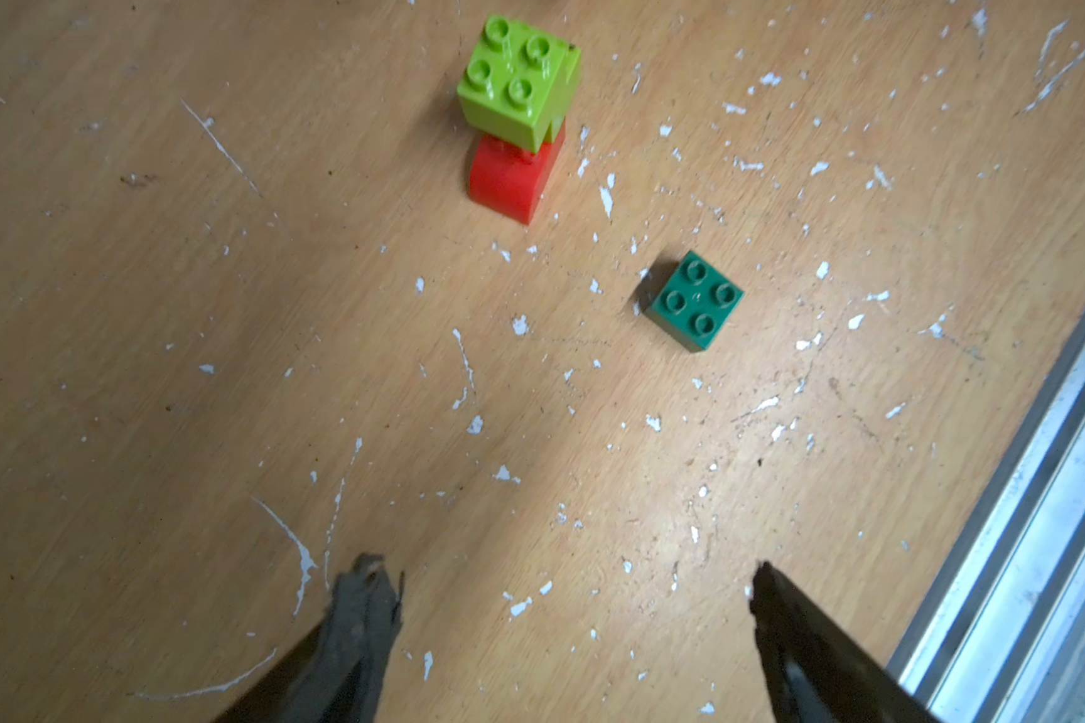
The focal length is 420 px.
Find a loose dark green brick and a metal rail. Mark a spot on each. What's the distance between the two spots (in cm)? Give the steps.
Loose dark green brick: pixel (694, 299), depth ~ 19.2 cm
Metal rail: pixel (1056, 491), depth ~ 21.0 cm
Gap across the image ~ 20.6 cm
Depth gap = 21.0 - 19.2 = 1.8 cm
Total distance = sqrt(gap across the image**2 + depth gap**2) = sqrt(20.6**2 + 1.8**2) = 20.7 cm
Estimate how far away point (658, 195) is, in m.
0.214
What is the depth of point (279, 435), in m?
0.202
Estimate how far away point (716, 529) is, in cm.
20.7
